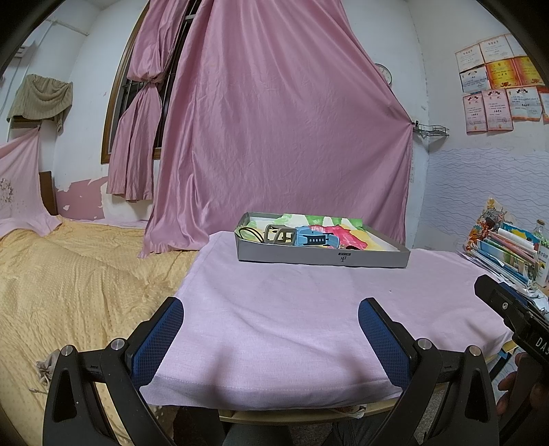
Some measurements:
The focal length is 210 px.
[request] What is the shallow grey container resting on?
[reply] The cloth-covered table
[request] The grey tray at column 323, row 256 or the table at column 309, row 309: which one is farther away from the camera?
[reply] grey tray
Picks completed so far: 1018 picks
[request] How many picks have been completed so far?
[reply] 1018 picks
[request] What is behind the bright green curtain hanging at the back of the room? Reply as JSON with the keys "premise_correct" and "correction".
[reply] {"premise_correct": false, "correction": "The large curtain at the back is pink, not bright green."}
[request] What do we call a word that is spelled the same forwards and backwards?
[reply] It is called a palindrome.
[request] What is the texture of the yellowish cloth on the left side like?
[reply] Wrinkled and crinkly
